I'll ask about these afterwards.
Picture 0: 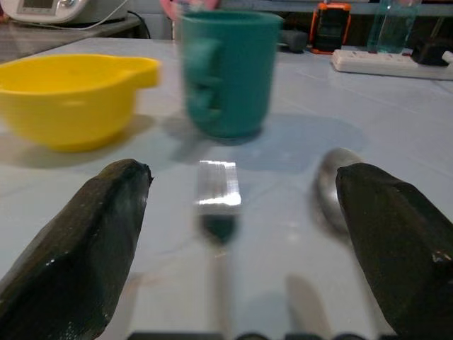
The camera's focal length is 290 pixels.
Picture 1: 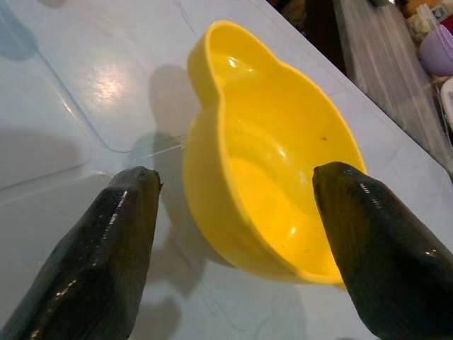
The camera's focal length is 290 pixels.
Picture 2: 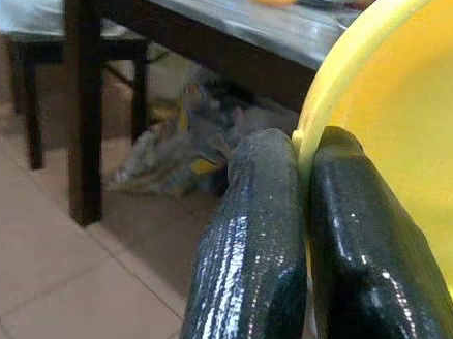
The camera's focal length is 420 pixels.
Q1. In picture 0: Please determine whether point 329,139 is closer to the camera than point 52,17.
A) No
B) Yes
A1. B) Yes

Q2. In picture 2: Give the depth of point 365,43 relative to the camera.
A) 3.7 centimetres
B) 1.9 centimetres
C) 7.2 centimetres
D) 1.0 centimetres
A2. C) 7.2 centimetres

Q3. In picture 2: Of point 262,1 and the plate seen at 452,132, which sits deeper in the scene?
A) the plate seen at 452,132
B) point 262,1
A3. B) point 262,1

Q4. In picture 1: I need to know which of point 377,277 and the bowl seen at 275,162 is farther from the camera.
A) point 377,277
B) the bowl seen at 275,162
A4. B) the bowl seen at 275,162

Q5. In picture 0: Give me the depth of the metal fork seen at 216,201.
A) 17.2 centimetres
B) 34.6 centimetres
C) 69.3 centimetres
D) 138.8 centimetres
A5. A) 17.2 centimetres

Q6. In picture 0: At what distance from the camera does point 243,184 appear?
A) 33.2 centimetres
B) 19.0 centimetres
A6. B) 19.0 centimetres

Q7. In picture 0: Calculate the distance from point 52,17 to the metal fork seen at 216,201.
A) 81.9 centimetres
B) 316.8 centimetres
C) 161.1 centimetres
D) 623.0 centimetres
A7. A) 81.9 centimetres

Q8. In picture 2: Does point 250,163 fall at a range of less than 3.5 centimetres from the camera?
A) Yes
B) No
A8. B) No

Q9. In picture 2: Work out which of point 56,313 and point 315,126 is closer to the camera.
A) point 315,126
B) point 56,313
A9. A) point 315,126

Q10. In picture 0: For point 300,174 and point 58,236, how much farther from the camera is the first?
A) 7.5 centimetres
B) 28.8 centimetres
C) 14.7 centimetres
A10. C) 14.7 centimetres

